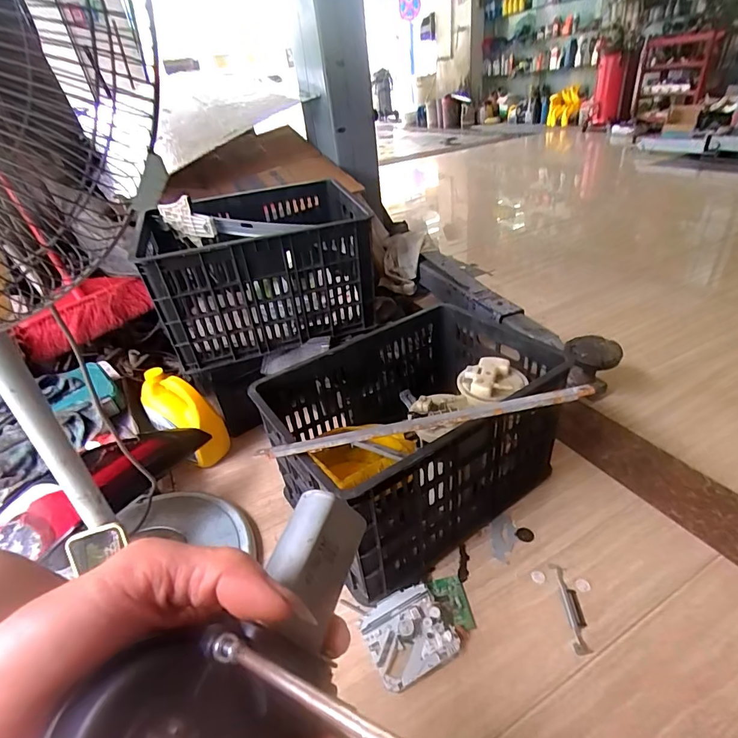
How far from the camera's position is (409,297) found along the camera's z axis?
165.1 cm

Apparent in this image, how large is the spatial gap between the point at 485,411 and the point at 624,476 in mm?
476

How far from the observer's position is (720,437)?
91.7 centimetres

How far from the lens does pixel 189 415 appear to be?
94.2 centimetres

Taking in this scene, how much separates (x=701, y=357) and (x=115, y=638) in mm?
1415

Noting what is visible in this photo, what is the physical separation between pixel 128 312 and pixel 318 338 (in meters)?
0.556

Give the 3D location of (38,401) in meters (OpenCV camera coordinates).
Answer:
(-0.428, 0.042, 0.559)

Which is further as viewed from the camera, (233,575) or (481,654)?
(481,654)

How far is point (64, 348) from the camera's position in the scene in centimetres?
109.2

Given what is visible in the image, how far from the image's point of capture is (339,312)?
3.404 ft

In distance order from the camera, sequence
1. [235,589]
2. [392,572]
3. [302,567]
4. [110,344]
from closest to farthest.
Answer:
[235,589]
[302,567]
[392,572]
[110,344]

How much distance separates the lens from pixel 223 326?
92.2 centimetres

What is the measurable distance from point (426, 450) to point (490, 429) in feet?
0.441

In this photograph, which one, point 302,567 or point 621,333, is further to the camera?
point 621,333

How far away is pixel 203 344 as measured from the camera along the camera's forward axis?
93.9cm

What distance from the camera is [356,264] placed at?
3.130 feet

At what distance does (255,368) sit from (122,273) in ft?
1.893

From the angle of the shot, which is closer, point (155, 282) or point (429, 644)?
point (429, 644)

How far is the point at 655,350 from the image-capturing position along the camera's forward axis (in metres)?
1.222

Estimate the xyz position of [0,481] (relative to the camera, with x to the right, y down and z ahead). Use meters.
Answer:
(-0.690, 0.210, 0.809)

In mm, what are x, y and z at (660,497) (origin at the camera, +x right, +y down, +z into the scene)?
(546, 241, 810)

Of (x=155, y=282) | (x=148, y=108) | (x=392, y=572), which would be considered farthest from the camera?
(x=155, y=282)

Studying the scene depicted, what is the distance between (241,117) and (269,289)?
2.415ft
